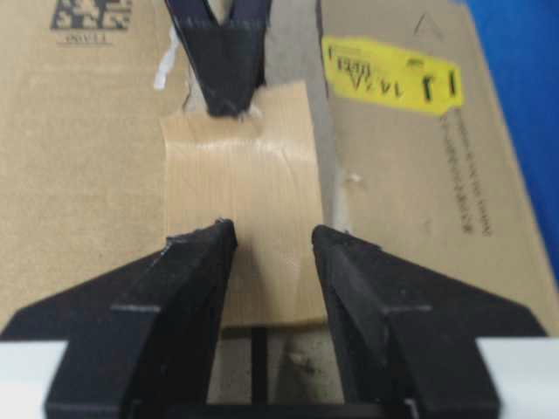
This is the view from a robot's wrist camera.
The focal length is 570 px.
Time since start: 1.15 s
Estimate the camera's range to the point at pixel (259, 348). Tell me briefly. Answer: 16.2 cm.
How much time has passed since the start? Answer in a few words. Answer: 1.15 seconds
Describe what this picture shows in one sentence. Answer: A close-up view past black gripper fingers shows a small tan square piece in front of brown cardboard, with a dark tool-like object touching its top edge.
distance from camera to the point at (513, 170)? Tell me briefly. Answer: I'd say 21.2 cm.
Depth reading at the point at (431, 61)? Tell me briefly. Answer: About 23.9 cm.
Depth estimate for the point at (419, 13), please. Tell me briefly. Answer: It's 25.3 cm away.
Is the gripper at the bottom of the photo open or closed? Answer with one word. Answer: Open
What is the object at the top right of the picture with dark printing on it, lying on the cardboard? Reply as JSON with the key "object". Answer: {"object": "yellow label"}
